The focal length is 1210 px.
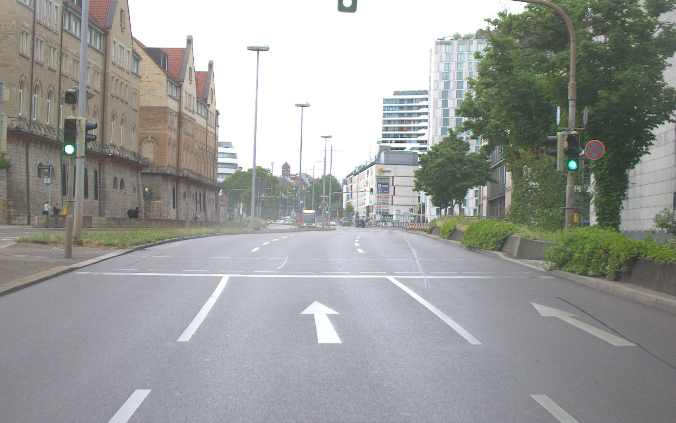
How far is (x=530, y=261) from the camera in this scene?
2751 centimetres

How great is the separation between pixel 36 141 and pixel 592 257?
2479 inches

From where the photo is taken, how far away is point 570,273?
22.2 meters

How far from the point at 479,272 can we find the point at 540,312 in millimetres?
7993

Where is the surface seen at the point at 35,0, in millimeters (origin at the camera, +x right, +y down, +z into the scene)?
(-19844, -13572, 79697)

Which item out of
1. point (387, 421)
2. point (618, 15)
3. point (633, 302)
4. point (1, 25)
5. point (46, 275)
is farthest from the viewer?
point (1, 25)

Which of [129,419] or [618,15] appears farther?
[618,15]

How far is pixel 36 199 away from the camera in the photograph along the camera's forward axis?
7891cm

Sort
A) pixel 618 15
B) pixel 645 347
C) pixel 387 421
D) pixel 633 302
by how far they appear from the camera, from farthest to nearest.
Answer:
pixel 618 15, pixel 633 302, pixel 645 347, pixel 387 421

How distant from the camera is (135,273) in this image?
22.6 meters

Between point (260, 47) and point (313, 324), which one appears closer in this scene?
point (313, 324)

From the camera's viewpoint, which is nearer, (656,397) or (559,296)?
(656,397)

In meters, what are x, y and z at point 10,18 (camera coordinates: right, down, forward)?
(-20.83, -11.99, 77.20)

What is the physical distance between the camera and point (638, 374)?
10.4 m

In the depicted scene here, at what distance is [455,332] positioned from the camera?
1338 cm

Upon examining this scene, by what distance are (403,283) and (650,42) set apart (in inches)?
596

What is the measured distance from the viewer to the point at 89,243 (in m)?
31.0

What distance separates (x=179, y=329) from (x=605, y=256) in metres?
9.74

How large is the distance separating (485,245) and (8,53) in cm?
5113

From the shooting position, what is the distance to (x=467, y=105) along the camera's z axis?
58.2 meters

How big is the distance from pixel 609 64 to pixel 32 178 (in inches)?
2059

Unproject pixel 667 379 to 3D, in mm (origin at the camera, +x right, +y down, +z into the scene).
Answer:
(2753, 1417, 10015)

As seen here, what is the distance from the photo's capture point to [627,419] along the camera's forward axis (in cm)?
822
